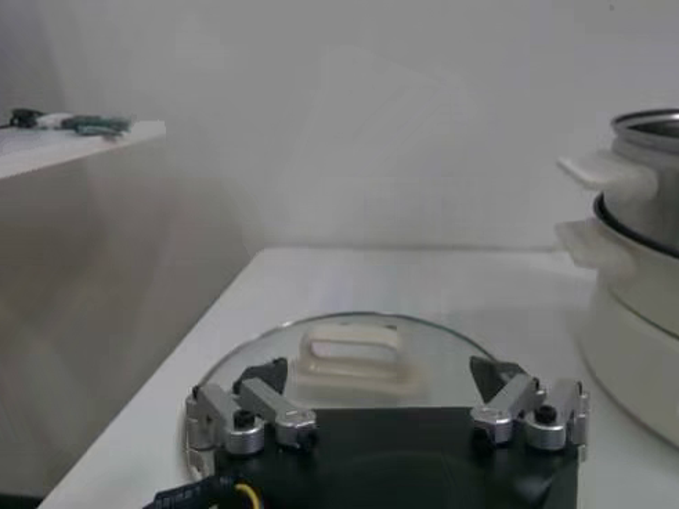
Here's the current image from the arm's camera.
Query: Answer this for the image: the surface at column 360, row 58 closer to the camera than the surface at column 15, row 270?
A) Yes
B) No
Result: A
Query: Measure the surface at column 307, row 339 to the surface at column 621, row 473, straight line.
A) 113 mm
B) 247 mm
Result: B
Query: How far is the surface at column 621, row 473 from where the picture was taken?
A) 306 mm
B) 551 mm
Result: A
